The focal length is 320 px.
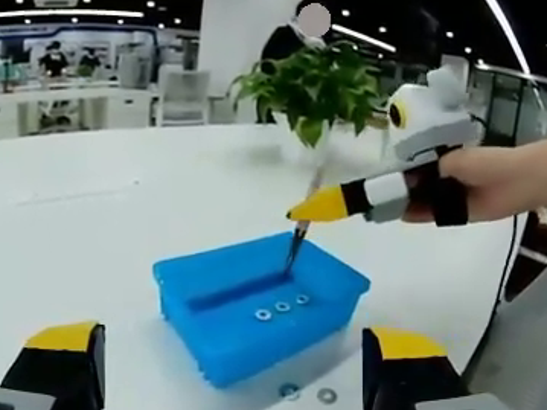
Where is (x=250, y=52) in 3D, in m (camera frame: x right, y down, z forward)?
(-0.197, -1.459, 2.840)

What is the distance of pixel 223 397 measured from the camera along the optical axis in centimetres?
21.2

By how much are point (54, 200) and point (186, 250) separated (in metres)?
0.275

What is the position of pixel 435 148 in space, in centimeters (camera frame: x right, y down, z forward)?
(13.6, -4.4, 24.3)

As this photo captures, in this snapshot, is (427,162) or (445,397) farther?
(427,162)

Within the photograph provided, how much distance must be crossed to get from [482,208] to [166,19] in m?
5.524

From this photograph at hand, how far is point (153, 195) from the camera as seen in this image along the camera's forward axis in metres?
0.545

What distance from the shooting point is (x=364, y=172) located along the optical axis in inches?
34.08

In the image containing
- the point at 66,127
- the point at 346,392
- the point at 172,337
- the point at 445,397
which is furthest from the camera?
the point at 66,127

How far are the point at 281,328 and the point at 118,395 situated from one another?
0.441 ft

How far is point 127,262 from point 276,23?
10.399ft

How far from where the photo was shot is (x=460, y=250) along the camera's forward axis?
1.570ft

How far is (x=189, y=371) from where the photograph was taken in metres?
0.229

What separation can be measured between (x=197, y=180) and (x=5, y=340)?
492 mm

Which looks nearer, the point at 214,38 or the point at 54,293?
the point at 54,293

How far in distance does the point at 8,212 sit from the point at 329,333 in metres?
0.492

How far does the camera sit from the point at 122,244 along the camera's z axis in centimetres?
38.3

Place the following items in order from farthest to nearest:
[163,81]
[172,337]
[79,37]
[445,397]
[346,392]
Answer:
[79,37] → [163,81] → [172,337] → [346,392] → [445,397]

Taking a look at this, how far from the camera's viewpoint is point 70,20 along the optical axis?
375.0 cm

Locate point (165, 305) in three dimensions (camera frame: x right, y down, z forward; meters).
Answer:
(-0.091, 0.089, 0.258)

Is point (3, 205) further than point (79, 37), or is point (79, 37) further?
point (79, 37)

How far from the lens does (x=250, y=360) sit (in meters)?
0.221

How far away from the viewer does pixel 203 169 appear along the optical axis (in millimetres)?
716
